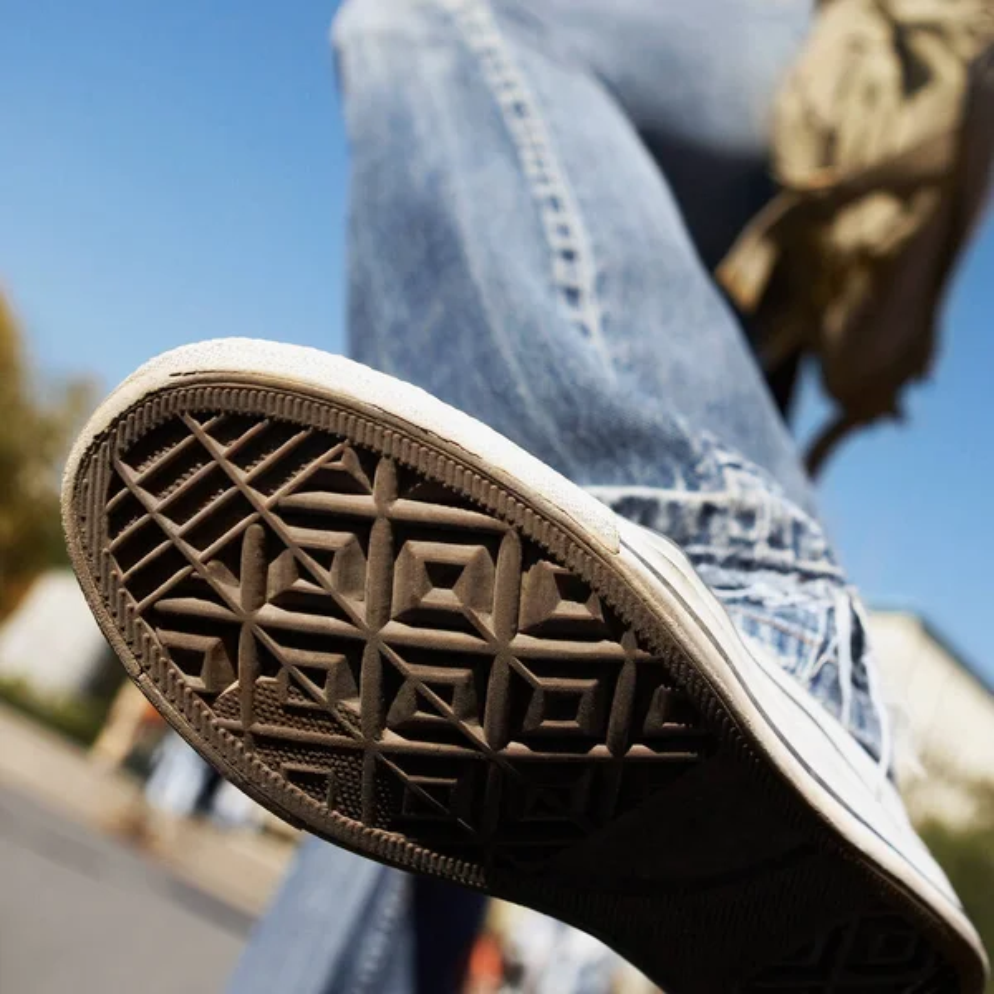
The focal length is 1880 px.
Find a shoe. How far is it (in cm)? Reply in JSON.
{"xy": [487, 678], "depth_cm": 39.2}
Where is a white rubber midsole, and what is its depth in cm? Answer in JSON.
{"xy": [660, 583], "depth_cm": 38.5}
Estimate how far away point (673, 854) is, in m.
0.422
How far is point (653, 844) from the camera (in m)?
0.419
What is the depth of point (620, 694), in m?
0.392
